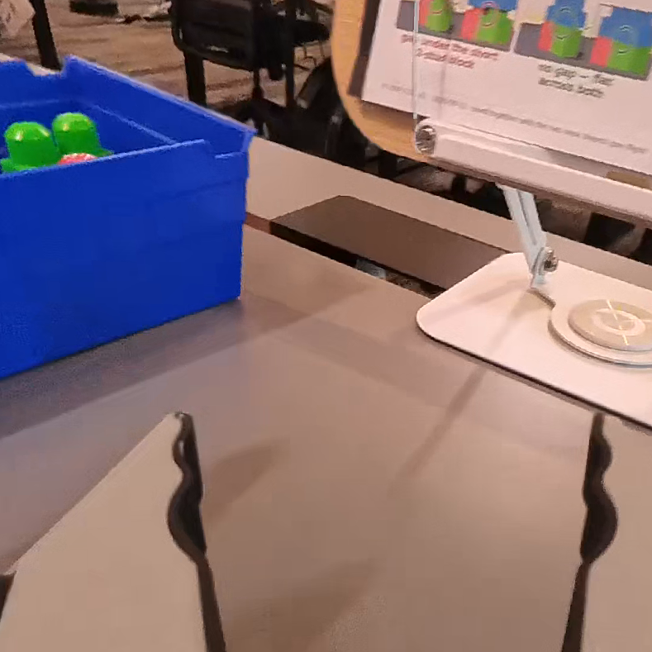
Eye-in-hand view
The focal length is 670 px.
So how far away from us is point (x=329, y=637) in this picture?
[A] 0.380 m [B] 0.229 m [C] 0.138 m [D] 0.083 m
[B]
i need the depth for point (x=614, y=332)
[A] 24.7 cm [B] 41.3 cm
[B]
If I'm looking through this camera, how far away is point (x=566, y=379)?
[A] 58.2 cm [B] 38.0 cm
[B]
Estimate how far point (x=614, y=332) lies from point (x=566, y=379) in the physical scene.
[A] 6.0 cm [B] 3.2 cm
[A]
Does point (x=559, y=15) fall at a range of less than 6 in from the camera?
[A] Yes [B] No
[B]
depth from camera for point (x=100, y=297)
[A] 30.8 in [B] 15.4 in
[B]
